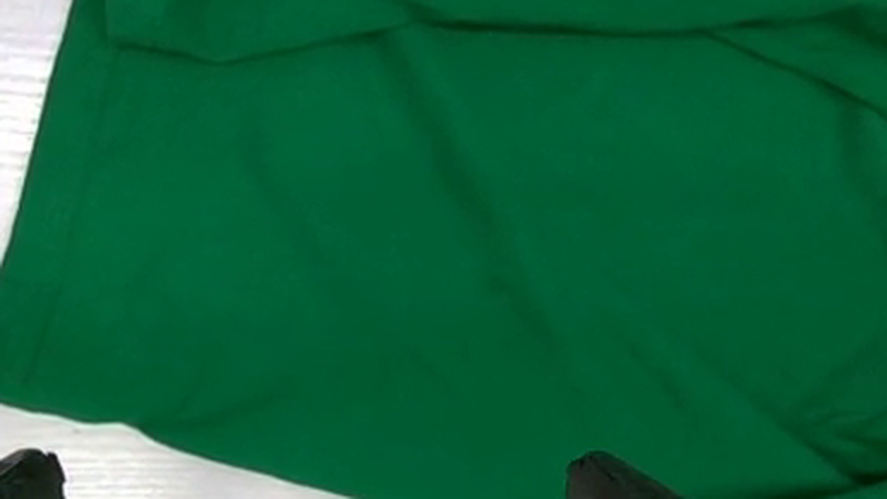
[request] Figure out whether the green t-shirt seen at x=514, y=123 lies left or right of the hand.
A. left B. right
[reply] B
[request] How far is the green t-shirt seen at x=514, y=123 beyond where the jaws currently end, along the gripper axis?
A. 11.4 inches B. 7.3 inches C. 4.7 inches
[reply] B
